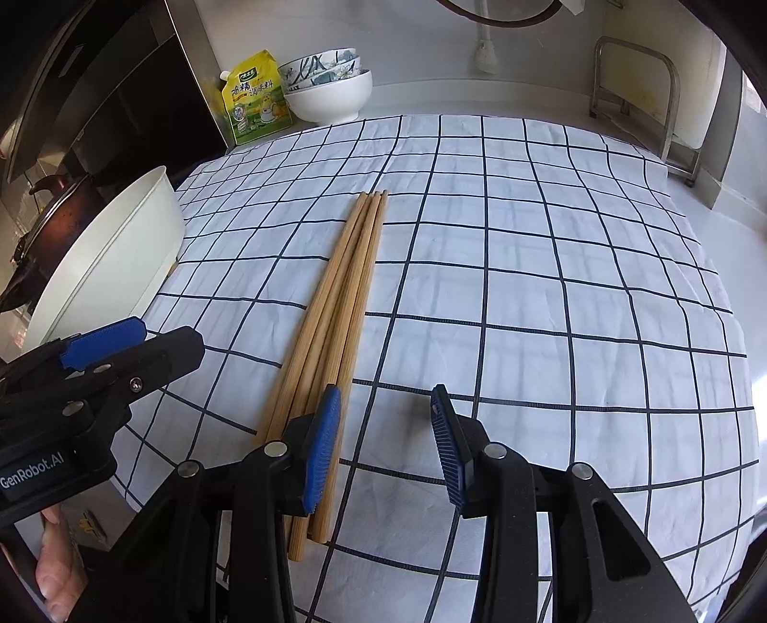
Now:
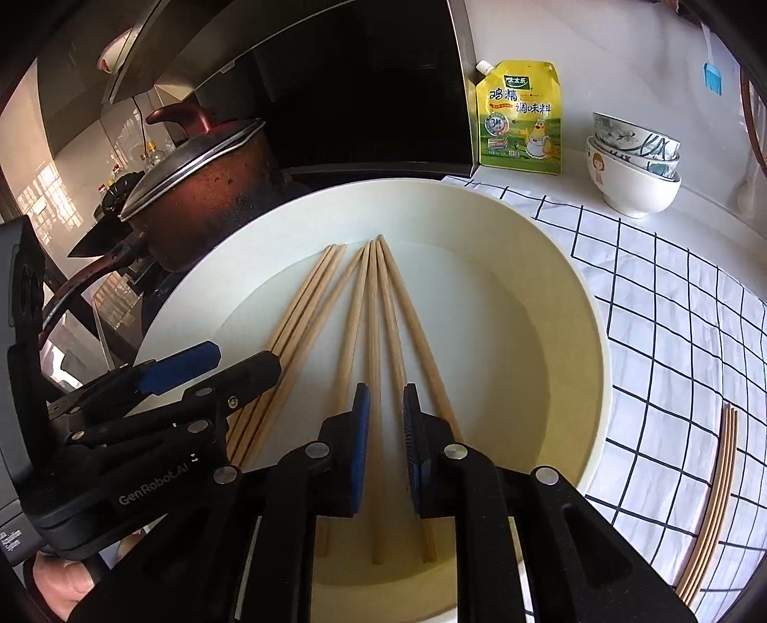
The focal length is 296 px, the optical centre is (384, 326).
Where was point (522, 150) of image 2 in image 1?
[259, 122]
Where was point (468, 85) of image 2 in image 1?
[214, 93]
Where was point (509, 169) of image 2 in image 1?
[255, 139]
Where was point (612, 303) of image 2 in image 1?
[261, 186]
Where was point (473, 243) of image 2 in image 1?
hidden
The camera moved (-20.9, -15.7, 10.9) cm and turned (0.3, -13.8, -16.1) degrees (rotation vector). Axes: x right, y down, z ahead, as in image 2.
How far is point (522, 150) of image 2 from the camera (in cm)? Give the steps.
In image 1: (259, 122)
Lens distortion: too large to triangulate
Depth ≈ 32.7 cm
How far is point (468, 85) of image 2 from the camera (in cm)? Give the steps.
In image 1: (214, 93)
Lens distortion: too large to triangulate
Depth ≈ 27.5 cm
